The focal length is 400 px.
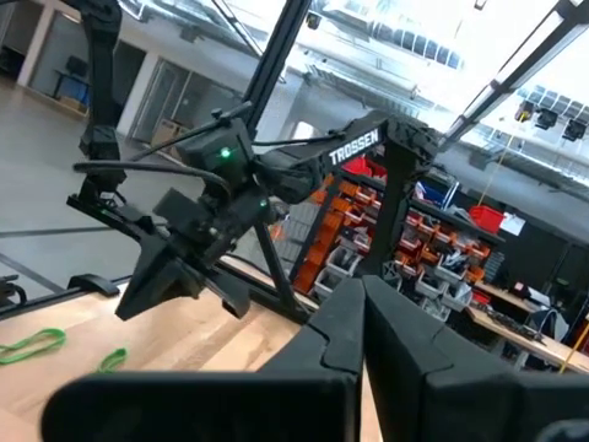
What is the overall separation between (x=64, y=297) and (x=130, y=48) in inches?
209.77

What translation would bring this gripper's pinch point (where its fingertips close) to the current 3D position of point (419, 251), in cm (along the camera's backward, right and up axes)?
(-203.8, 67.3, -14.7)

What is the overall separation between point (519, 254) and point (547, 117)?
151.6 centimetres

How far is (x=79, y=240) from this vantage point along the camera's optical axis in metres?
2.78

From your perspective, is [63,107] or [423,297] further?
[63,107]

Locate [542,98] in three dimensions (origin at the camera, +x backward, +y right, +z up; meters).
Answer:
(-3.572, 2.354, 1.156)

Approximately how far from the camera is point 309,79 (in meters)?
4.76

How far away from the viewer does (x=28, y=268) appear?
7.156 ft

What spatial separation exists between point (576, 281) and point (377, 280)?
13.929 ft

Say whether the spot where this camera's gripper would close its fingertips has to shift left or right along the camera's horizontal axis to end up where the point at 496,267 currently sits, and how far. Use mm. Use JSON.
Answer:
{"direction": "right", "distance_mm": 1873}

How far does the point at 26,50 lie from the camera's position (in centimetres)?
501.1

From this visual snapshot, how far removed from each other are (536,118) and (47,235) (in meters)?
4.46

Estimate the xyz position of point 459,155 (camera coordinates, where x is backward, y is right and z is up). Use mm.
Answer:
(-4480, 1925, 763)

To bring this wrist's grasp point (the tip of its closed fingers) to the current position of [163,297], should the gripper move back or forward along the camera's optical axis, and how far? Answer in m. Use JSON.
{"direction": "forward", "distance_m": 0.314}

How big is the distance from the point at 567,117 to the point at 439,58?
134.9 cm

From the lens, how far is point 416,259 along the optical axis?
2159 mm

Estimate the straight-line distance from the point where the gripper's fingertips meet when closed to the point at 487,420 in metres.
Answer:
0.07

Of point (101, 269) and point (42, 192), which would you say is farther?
point (42, 192)

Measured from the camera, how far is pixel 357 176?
2.47 metres

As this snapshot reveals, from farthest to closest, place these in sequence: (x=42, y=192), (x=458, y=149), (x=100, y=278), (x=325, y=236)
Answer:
(x=458, y=149), (x=42, y=192), (x=325, y=236), (x=100, y=278)

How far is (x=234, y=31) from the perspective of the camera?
471.9 centimetres

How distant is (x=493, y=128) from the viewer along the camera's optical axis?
423.2 centimetres

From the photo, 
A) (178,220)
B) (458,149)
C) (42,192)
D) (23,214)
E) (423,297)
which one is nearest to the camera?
(178,220)

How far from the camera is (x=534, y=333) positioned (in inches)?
93.96

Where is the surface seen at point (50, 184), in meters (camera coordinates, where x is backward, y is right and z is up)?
(-3.623, -2.137, 0.319)

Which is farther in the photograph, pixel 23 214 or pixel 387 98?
pixel 387 98

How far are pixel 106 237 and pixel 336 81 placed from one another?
310.4 cm
